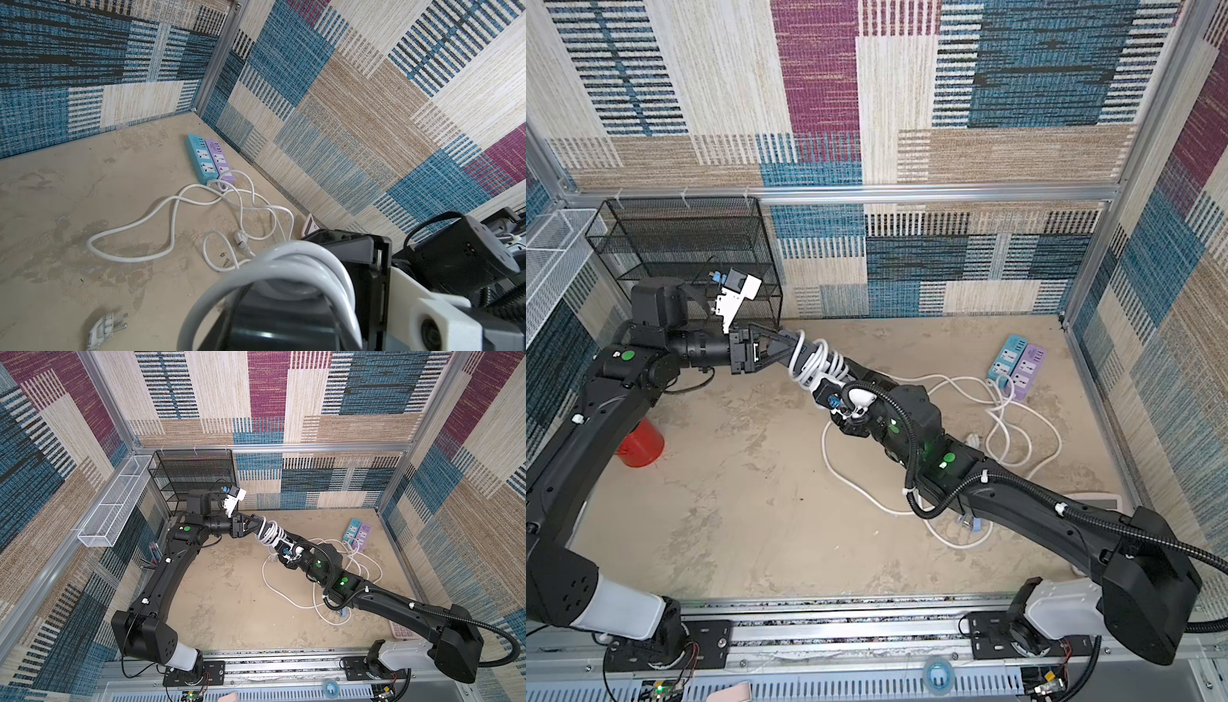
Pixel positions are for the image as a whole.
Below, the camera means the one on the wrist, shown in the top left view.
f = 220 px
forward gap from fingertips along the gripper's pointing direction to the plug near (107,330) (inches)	6
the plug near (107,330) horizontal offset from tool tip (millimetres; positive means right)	-256
